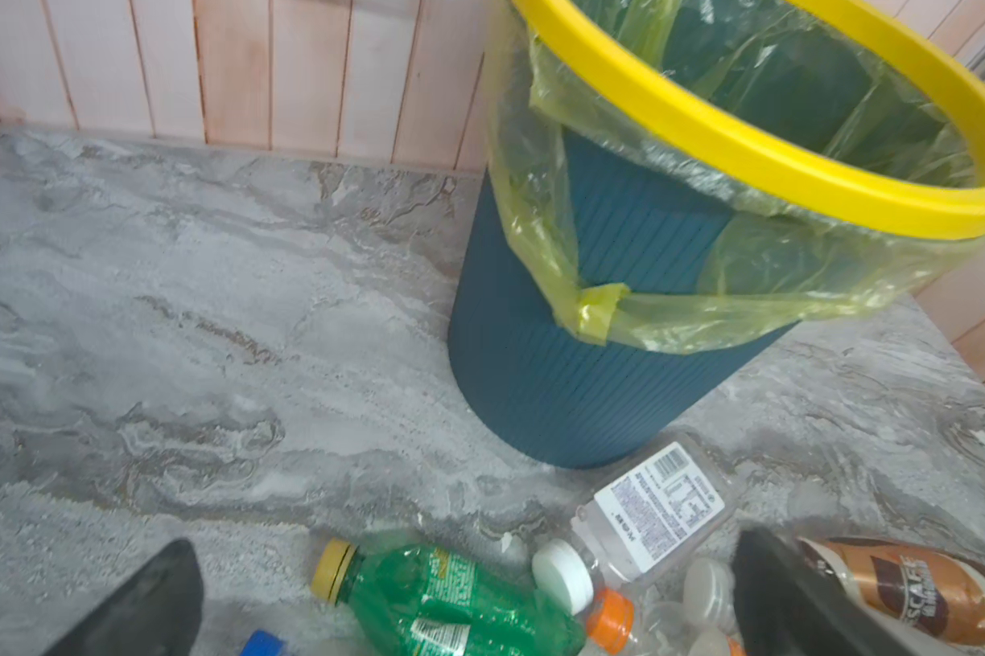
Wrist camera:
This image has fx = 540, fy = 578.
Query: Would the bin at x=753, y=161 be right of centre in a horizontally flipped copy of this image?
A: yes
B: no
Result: B
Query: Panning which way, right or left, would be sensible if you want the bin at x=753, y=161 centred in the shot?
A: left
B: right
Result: B
